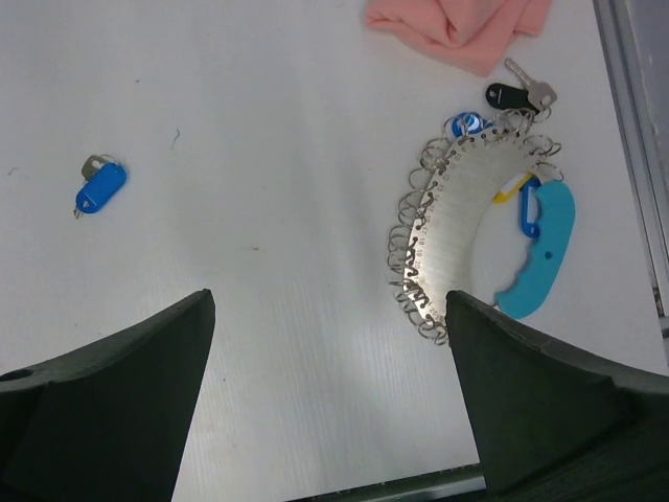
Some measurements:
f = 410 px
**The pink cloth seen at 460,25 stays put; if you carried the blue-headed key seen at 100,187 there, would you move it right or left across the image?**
right

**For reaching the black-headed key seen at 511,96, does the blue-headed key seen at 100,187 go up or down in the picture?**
up

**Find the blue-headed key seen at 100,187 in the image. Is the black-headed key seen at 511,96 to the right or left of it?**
right

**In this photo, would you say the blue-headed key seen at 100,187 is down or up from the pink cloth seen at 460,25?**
down

